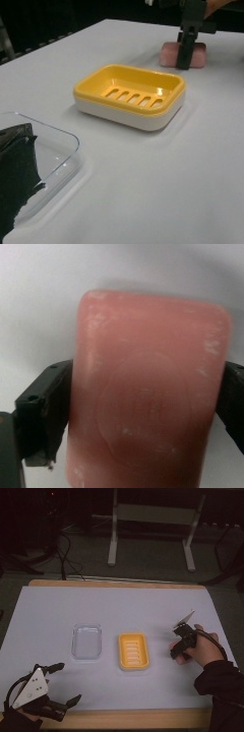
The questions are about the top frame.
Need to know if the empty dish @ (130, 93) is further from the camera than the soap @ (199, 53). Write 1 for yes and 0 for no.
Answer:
0
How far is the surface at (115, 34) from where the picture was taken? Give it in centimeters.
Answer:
60.0 cm, roughly.
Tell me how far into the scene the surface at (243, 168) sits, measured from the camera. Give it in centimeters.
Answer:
The surface at (243, 168) sits about 23.6 cm away.
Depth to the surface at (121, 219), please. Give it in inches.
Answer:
Around 8.2 in.
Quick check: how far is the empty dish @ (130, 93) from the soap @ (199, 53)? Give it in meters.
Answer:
Roughly 0.148 m.
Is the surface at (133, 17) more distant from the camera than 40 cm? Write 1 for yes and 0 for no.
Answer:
1
